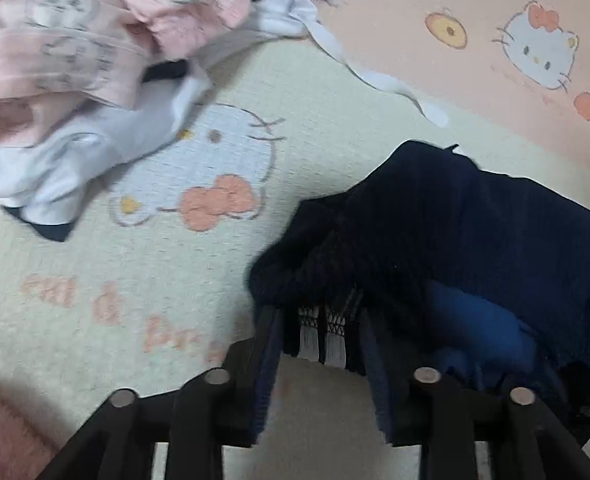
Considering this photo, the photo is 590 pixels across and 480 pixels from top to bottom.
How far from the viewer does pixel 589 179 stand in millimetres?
307

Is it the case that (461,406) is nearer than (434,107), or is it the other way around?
(461,406)

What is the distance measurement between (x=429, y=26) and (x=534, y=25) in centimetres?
18.2

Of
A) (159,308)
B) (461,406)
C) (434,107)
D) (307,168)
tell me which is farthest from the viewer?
(434,107)

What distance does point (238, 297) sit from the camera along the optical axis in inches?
6.40

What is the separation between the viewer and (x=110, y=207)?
0.544 ft

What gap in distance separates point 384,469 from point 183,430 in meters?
0.135

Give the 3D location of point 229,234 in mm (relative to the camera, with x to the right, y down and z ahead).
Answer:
(-36, -3, 174)

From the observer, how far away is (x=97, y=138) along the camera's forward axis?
0.509 ft

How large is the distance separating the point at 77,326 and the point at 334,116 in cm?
21.7

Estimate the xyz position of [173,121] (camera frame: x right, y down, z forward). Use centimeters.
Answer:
(-8.2, -7.7, 19.3)

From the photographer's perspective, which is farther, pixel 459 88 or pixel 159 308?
pixel 459 88

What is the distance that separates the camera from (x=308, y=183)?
197 millimetres

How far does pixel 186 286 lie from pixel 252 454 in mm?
92

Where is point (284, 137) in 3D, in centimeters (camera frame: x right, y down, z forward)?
(-0.7, -6.8, 20.7)

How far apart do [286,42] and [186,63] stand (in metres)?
0.100

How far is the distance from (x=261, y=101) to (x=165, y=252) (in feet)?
0.417

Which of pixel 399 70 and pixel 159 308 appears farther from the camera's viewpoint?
pixel 399 70

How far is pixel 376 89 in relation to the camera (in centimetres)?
25.2

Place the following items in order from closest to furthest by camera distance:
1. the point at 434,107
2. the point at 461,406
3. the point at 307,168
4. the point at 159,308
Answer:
the point at 461,406 < the point at 159,308 < the point at 307,168 < the point at 434,107

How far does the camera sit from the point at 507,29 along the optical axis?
30.2 cm

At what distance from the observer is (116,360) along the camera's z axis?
0.450 ft

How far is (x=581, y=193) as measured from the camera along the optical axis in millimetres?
284
